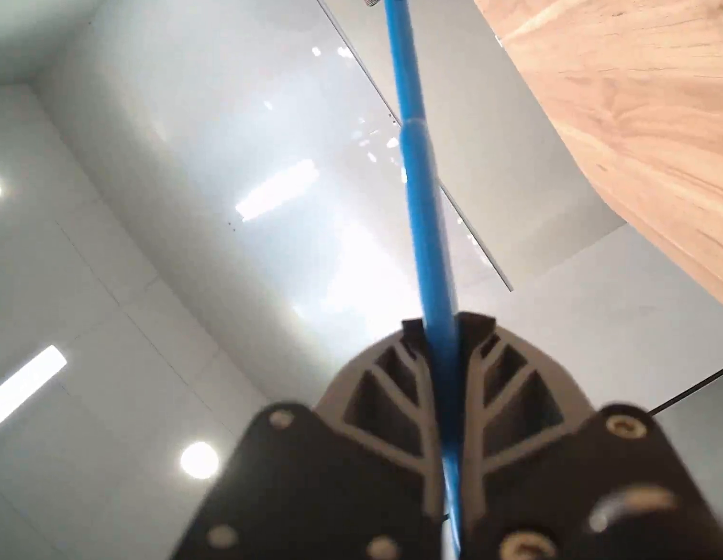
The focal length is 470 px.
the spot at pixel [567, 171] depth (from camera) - 242cm
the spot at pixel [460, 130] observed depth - 243cm
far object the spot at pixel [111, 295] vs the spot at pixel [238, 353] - The spot at pixel [238, 353]
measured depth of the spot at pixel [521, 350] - 10cm
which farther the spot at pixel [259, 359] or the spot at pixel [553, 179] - The spot at pixel [259, 359]
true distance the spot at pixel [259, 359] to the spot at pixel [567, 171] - 226cm
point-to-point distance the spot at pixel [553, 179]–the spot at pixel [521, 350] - 264cm
